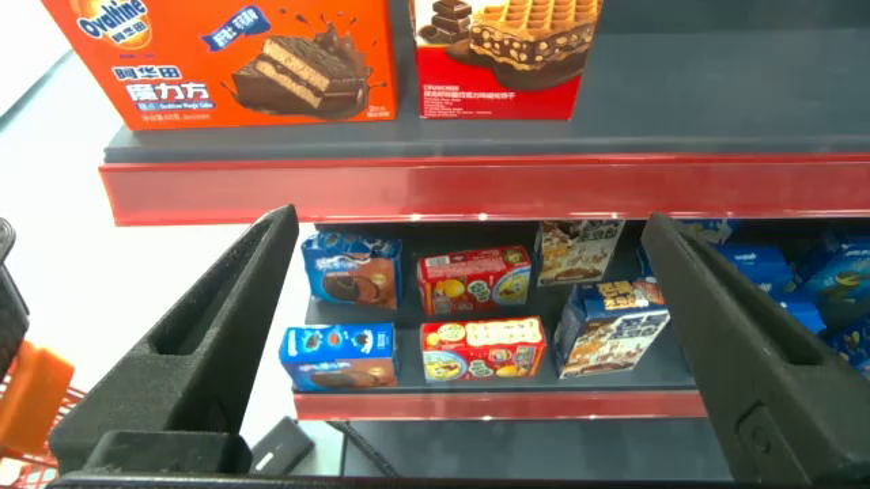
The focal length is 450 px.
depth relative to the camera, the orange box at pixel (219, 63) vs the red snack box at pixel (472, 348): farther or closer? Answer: closer
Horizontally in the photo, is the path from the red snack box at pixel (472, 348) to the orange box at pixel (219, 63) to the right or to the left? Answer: left
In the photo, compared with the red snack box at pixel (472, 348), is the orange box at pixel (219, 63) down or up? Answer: up
